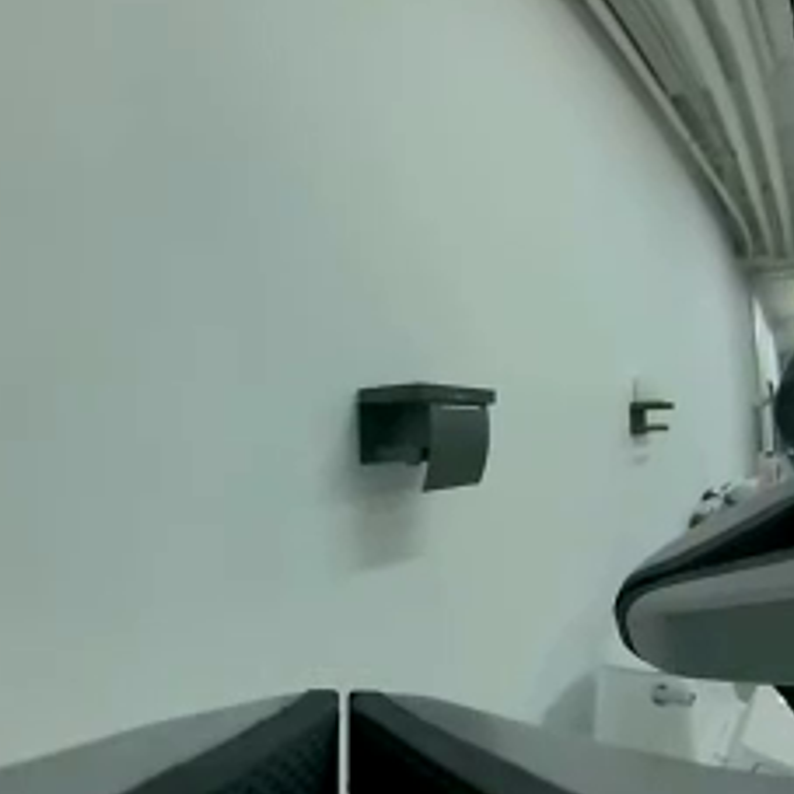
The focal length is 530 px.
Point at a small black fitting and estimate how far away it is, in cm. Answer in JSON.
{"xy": [424, 428], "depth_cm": 62.0}
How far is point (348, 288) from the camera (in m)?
0.67
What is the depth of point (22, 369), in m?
0.41
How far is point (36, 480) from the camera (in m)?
0.42
